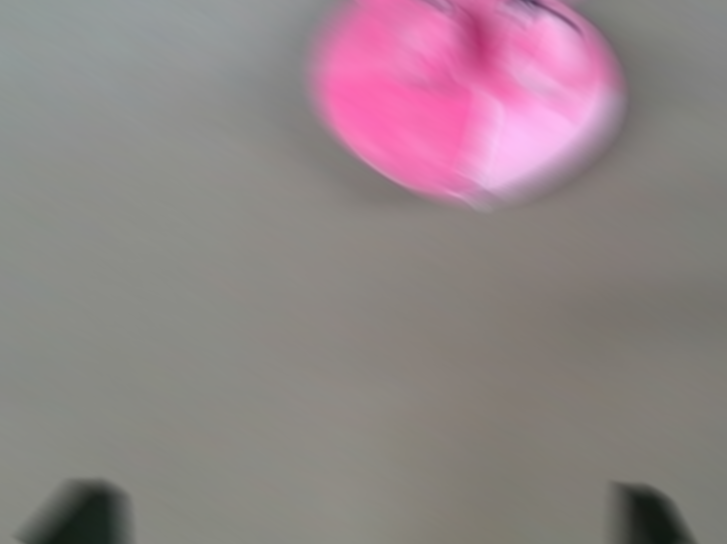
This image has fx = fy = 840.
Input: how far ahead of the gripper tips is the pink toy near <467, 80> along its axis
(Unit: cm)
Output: 34.3 centimetres
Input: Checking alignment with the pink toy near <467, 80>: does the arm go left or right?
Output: right
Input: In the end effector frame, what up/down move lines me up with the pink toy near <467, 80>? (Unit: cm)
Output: 11.5 centimetres up
